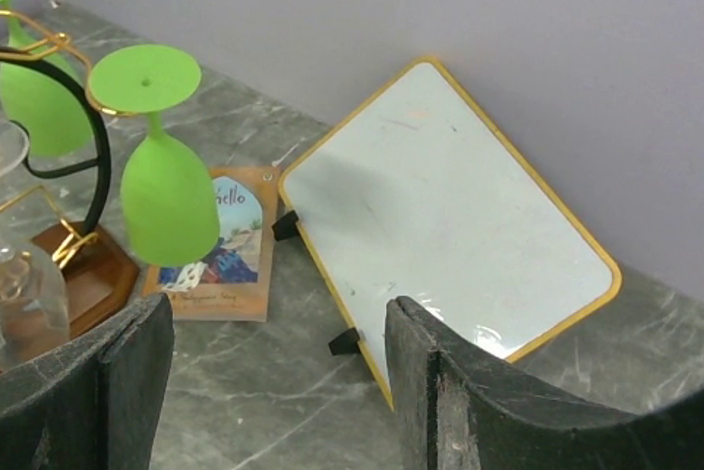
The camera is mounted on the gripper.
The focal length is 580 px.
Decreasing the gripper's distance from the small book requires a lateral move to the left.
In image terms, the vertical direction the white board at pixel (417, 204) must move to reach the small book is down.
Horizontally, the gripper falls on this side of the white board at pixel (417, 204) in the photo: left
